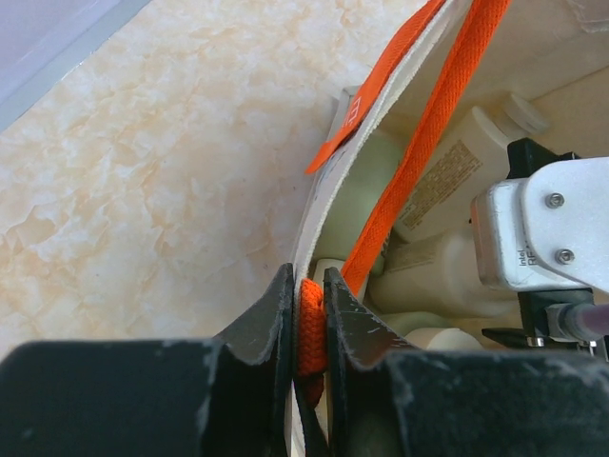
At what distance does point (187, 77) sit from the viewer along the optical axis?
387mm

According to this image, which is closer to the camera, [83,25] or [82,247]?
[82,247]

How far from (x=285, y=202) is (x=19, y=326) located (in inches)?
9.78

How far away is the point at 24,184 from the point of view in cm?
32.2

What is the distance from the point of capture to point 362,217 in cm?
32.1

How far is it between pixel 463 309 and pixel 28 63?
442mm

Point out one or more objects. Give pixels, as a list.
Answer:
- orange handle [419, 171]

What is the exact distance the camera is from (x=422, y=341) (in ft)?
0.714

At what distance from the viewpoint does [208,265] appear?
1.128 feet

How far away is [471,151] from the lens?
300 mm

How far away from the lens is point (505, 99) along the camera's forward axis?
295mm

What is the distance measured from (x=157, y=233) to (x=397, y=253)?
0.220 m

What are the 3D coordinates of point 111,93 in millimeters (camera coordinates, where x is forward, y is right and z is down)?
(363, -195, -133)

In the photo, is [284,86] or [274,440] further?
[284,86]

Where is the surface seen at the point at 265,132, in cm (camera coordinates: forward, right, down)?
(39.3, -4.6, -10.2)

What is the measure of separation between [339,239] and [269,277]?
8.3 centimetres

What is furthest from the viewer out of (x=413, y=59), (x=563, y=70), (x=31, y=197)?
(x=31, y=197)

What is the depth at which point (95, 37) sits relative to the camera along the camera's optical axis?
0.375 metres
